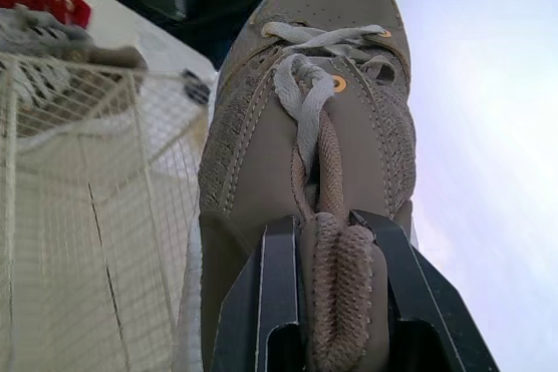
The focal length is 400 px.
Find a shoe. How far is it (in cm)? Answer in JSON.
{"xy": [311, 140], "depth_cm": 10.3}
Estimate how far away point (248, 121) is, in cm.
11.1
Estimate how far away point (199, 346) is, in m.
0.096
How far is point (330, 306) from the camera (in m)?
0.065
